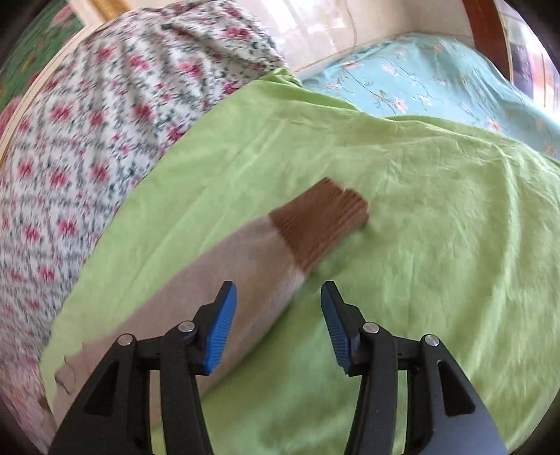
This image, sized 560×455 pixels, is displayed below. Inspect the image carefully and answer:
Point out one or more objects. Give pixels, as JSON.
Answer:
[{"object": "brown ribbed cuff", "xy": [320, 221]}]

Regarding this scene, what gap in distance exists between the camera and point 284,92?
1.017 ft

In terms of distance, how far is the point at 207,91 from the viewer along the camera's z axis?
34.0cm

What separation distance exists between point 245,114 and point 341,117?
0.157 metres

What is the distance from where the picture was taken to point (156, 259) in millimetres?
249

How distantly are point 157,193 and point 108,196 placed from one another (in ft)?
0.449

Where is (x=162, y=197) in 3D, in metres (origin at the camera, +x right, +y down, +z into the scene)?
(-0.180, -0.054, 0.303)

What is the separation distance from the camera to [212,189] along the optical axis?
26.7 cm

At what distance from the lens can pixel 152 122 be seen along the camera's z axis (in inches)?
12.55

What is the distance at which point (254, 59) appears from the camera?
0.322 m

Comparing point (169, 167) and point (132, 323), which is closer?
point (132, 323)

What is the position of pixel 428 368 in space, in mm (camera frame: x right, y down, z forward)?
(52, 47, 50)

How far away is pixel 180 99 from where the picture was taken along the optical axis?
32.5 centimetres

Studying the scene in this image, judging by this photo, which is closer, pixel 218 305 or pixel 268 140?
pixel 218 305

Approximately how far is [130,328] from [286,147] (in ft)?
0.953

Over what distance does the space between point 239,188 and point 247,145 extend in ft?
0.265

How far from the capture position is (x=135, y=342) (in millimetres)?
63

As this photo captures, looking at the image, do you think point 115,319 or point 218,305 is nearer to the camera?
point 218,305
